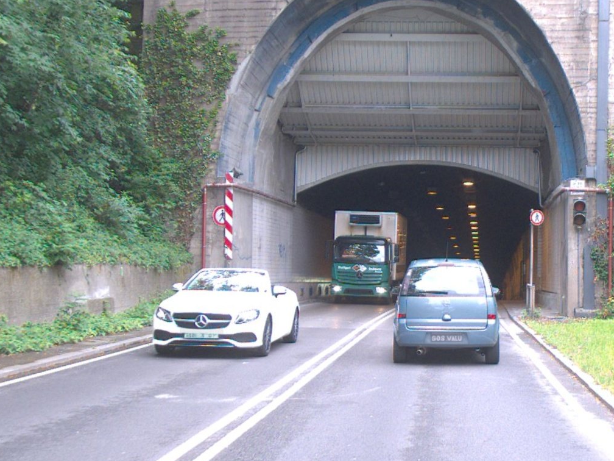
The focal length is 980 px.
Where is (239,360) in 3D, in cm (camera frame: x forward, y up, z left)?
(1573, -196, 106)

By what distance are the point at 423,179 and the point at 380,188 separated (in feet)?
6.69

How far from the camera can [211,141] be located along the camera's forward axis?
100 ft

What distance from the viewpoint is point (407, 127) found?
36.5 metres

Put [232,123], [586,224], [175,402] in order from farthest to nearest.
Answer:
[232,123] > [586,224] > [175,402]

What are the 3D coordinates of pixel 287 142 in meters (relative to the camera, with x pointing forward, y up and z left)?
(38.13, 3.19, 0.74)

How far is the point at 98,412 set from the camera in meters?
10.3

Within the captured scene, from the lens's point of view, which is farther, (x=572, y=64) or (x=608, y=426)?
(x=572, y=64)

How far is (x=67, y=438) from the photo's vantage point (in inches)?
346

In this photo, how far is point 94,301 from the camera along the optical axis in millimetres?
21859

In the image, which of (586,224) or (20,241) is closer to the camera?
(20,241)

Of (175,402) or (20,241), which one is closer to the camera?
(175,402)

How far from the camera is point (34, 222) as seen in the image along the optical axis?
68.7 feet

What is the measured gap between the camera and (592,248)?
27581mm

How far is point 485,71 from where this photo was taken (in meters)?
33.6

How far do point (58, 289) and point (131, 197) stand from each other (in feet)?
34.0

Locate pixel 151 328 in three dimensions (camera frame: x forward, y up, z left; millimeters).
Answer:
(21422, -1992, 3274)

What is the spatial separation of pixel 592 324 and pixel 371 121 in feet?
52.1

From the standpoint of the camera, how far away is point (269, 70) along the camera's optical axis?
32204 millimetres

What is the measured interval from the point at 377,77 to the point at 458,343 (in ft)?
68.6

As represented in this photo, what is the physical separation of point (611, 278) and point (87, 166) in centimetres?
1470

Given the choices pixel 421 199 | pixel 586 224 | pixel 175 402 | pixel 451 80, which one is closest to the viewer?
pixel 175 402

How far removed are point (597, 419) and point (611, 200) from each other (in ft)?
62.4
